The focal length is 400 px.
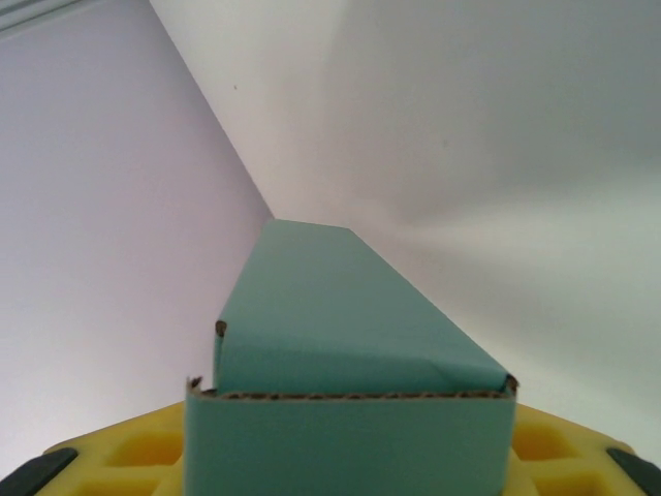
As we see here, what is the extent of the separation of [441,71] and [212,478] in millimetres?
141

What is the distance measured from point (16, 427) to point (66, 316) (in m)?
0.198

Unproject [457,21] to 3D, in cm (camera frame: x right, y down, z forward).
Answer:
(3.9, -7.0, 12.5)

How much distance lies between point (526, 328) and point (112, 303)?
70.6cm

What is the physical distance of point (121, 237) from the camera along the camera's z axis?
698mm

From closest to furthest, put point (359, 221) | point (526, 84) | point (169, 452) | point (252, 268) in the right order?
1. point (169, 452)
2. point (252, 268)
3. point (526, 84)
4. point (359, 221)

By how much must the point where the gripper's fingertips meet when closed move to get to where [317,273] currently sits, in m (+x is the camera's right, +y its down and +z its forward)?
(-0.004, -0.030, 0.002)

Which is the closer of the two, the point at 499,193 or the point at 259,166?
the point at 499,193

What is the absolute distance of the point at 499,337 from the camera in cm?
21.8

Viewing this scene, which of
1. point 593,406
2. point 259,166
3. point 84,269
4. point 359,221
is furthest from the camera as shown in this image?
point 84,269

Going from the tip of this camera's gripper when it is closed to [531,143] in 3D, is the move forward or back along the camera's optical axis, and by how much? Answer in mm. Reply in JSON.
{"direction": "forward", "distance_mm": 32}

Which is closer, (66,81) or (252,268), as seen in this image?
(252,268)

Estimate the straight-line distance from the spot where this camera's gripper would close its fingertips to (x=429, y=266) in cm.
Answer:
16.7

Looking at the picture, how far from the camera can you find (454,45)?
131mm

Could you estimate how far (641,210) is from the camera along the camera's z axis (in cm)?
10.6

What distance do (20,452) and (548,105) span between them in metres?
0.899

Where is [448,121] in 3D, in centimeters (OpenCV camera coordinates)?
(4.5, -4.8, 15.5)

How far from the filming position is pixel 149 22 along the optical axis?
2.206 feet

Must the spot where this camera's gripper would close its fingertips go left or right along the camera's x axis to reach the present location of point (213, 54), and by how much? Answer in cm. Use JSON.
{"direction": "left", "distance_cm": 13.1}

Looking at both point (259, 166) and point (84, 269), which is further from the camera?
point (84, 269)

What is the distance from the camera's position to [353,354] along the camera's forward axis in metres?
0.055

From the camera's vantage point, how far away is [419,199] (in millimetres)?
212

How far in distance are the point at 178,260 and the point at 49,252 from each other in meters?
0.204

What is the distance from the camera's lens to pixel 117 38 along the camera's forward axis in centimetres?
66.1

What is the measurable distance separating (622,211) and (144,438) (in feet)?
0.417

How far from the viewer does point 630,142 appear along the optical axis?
0.098 metres

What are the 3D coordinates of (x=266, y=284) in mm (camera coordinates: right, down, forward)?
(-13, 7, 80)
